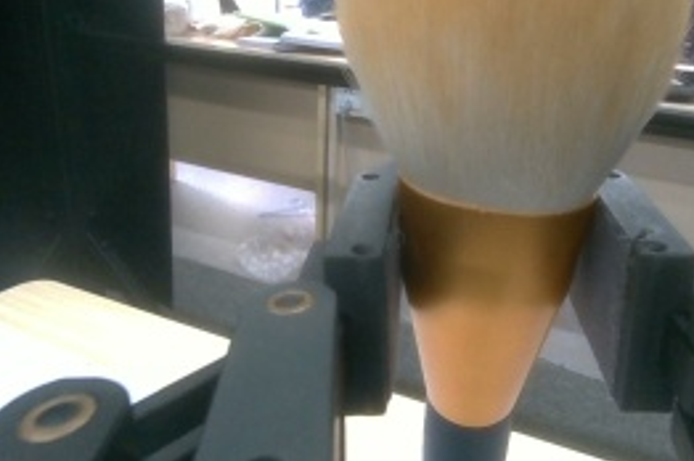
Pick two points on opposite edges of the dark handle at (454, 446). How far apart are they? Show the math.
Actual span ≈ 1.6 cm
Edge pixels: (425, 444), (507, 450)
Apparent span = √((507 - 425)² + (450 - 444)²) = 82 px
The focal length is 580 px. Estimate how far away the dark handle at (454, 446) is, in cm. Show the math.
Distance from the camera = focal length · actual span / apparent span = 580 · 1.6 / 82 = 11.3 cm
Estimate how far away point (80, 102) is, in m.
1.29
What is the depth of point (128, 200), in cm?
135.4
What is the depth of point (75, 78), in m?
1.27
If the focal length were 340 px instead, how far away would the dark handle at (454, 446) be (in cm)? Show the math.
Distance from the camera = focal length · actual span / apparent span = 340 · 1.6 / 82 = 6.6 cm
